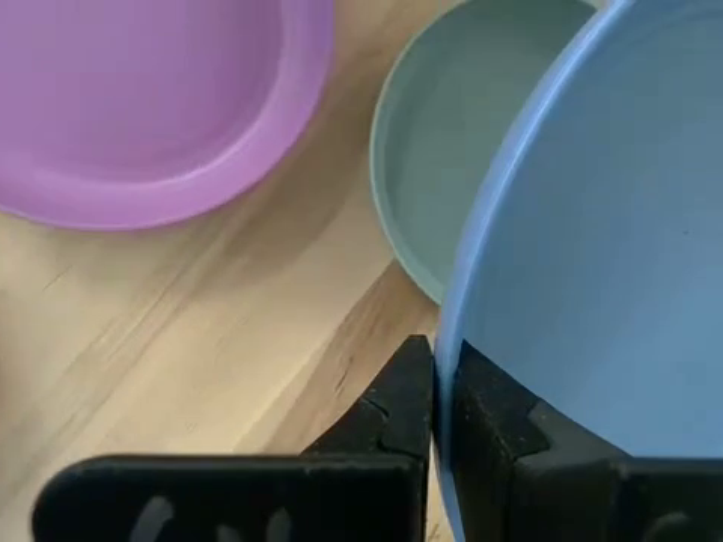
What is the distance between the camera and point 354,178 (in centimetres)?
26.0

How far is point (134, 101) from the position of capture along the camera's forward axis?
0.236 meters

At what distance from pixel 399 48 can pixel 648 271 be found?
0.187m

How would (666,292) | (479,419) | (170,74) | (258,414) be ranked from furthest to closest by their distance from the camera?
(258,414), (170,74), (666,292), (479,419)

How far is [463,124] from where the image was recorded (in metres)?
0.266

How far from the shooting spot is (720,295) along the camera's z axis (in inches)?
5.36

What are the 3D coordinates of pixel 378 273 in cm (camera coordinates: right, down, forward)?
(1.0, 0.1, 26.6)

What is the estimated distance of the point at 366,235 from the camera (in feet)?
0.863

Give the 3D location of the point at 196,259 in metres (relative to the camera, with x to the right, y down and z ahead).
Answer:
(-0.081, -0.005, 0.247)

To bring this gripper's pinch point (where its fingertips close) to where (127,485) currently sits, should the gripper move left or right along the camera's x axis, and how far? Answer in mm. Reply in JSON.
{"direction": "left", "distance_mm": 35}

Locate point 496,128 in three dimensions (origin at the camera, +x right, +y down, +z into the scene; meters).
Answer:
(0.076, -0.080, 0.271)

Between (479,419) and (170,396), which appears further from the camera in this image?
(170,396)

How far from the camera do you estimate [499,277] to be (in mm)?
105

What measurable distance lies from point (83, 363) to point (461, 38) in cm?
25.1

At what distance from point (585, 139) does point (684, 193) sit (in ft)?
0.129

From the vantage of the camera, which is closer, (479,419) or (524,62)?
(479,419)

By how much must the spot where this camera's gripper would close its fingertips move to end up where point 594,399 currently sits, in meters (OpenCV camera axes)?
(0.047, 0.016, 0.023)

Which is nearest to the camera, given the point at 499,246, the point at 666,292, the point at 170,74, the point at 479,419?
the point at 479,419

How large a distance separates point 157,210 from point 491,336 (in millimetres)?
173

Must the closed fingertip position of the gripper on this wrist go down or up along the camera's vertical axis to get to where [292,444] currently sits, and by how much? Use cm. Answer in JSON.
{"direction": "down", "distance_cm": 7.3}

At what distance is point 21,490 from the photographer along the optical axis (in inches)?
9.46

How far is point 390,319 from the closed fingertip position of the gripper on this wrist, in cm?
16.1

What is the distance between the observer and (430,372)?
0.280ft

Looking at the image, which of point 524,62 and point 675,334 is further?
point 524,62

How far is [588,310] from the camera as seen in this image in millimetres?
121

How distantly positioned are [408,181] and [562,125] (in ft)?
0.540

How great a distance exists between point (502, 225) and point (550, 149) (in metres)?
0.019
